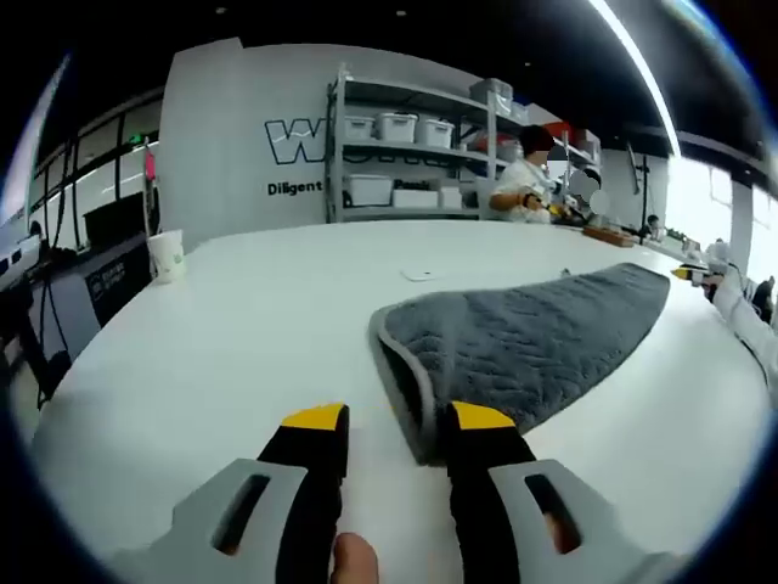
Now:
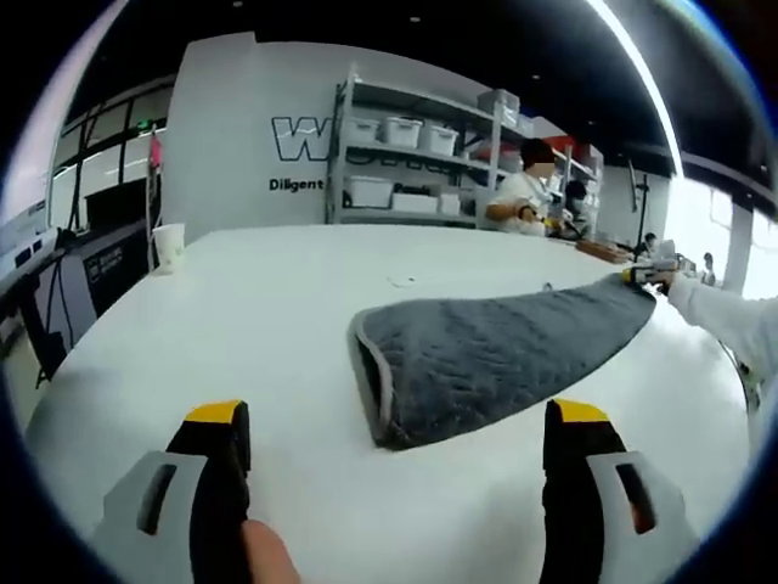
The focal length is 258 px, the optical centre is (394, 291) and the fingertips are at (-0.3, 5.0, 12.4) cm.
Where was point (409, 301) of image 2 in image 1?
[430, 295]
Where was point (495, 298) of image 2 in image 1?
[517, 287]
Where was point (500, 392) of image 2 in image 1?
[545, 388]
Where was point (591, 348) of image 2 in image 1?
[623, 334]
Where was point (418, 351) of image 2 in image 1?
[454, 350]
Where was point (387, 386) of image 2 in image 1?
[426, 394]
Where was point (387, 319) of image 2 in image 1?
[411, 316]
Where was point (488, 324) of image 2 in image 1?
[517, 315]
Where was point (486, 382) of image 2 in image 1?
[529, 379]
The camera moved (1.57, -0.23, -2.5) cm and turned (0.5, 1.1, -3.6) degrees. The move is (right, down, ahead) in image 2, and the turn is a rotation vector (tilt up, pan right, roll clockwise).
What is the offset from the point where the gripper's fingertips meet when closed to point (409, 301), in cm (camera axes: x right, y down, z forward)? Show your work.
Same point in image 1: (430, 295)
Lens distortion: small
Corrected for the turn = (430, 295) rotated by (-0.5, -1.1, 3.6) degrees = (425, 299)
Disparity in x = 425 - 409 = 16 px
Pixels from centre = 425 - 394 = 31 px
Depth = (focal length * move right - pixels from centre * move ahead) / disparity = (258 * 1.57 - 31 * (-2.5)) / 16 = (405.06 - (-77.5)) / 16 = 482.56 / 16 = 30.2 cm
Right of the camera = (x - centre x) * depth / focal length = (409 - 394) * 30.2 / 258 = 1.8 cm
Down from the camera = (y - centre y) * depth / focal length = (301 - 291) * 30.2 / 258 = 1.2 cm
From the fingertips = (right, down, depth) - fingertips = (1.8, 1.2, 30.2) - (-0.3, 5.0, 12.4) = (2.1, -3.8, 17.8) cm
Would closing now pinch that exact spot? no
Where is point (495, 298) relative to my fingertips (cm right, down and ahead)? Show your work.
Same point in image 1: (517, 287)
Lens distortion: too large to triangulate
Depth: about 34.3 cm
Right of the camera: about 14.2 cm
Down from the camera: about 1.0 cm
From the fingertips = (right, down, depth) - fingertips = (14.2, 1.0, 34.3) - (-0.3, 5.0, 12.4) = (14.5, -4.0, 21.9) cm
Would closing now pinch that exact spot? no
